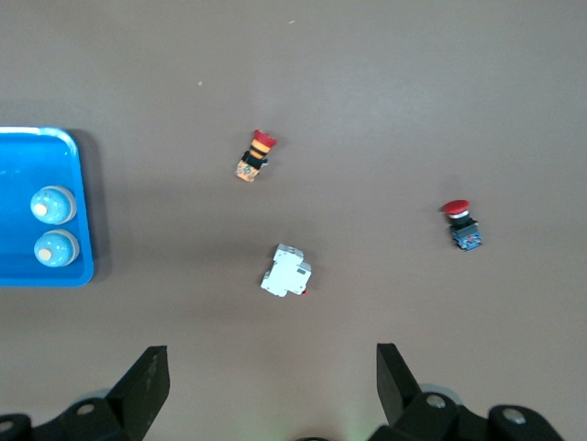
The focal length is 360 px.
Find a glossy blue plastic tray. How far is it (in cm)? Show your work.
Position in the image: (39, 156)
Edges: (46, 128), (46, 286)
Apparent span = 286 - 128 = 158 px
Actual span ≈ 26.4 cm
Distance from the camera = focal length * actual span / apparent span = 360 * 26.4 / 158 = 60.2 cm
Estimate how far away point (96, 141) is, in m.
0.575
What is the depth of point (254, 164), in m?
0.550
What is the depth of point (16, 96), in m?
0.561
